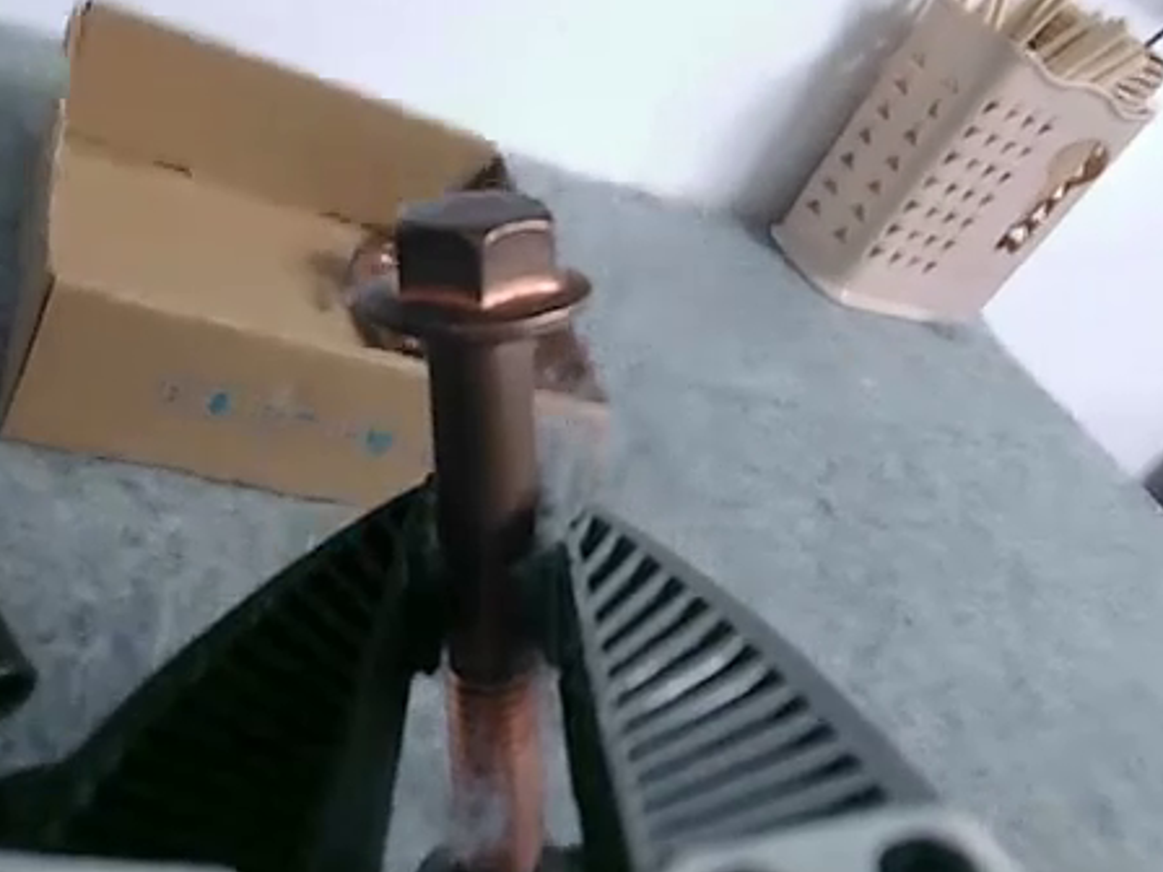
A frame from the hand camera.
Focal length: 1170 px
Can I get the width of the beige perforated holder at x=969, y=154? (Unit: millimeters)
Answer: around 115 millimeters
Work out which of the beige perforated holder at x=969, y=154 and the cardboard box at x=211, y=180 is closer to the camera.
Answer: the cardboard box
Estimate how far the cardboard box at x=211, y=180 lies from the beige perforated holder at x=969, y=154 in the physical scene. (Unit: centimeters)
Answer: around 34.1 centimeters
